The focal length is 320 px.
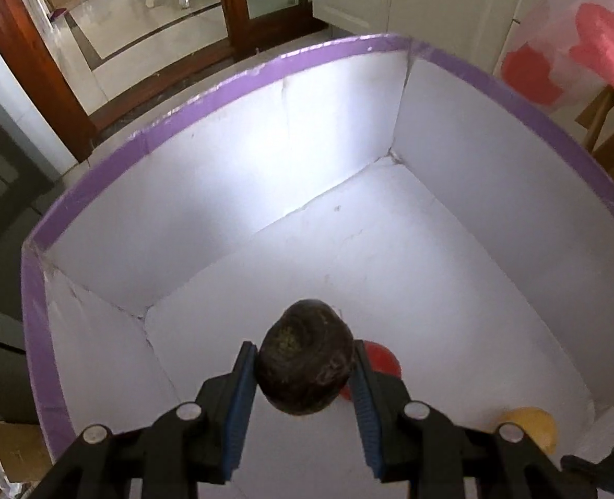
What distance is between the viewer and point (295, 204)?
22.6cm

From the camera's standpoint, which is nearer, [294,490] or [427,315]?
[294,490]

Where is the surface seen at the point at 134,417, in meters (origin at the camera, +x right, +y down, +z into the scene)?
(-0.082, 0.078, 0.121)

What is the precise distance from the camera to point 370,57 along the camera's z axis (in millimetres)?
161

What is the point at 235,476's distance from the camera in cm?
15.3

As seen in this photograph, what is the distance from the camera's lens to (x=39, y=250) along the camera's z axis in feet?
0.34

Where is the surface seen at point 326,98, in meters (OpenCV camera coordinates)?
(0.011, -0.088, 0.173)

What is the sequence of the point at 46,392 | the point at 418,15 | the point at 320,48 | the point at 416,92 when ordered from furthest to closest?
the point at 418,15 → the point at 416,92 → the point at 320,48 → the point at 46,392

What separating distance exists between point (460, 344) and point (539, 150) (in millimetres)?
129

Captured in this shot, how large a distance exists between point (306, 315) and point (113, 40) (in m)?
2.19

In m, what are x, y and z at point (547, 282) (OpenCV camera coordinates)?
(0.164, 0.019, 0.173)

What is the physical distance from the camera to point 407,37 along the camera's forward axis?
0.15 m

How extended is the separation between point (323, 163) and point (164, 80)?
1.21 metres

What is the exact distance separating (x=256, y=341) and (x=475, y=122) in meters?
0.19

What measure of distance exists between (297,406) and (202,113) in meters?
0.13

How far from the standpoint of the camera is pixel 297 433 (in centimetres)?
16.5

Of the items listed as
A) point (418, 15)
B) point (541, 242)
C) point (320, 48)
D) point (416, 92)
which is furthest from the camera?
point (418, 15)

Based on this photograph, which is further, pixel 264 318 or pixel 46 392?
pixel 264 318

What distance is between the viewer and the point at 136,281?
17.3 centimetres

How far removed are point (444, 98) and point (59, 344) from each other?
23.8cm

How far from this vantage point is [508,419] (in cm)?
15.0

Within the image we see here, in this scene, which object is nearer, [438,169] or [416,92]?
[416,92]

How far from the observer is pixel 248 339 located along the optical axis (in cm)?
19.1
